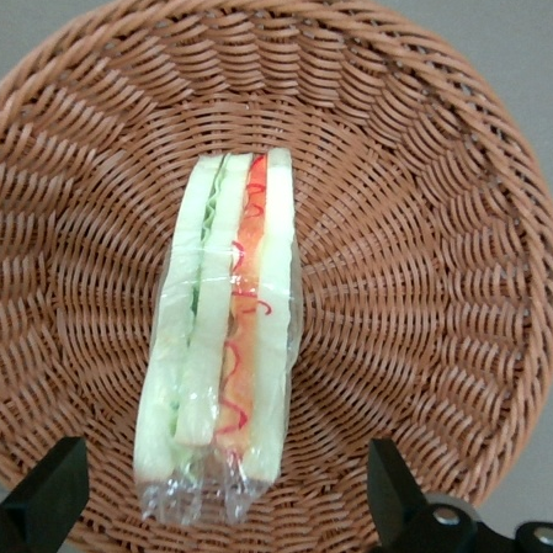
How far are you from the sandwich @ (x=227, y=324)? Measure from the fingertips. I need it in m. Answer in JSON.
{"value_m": 0.042}
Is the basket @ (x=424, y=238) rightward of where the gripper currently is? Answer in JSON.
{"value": true}
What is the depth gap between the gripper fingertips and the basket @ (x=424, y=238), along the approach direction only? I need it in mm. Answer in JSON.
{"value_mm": 99}
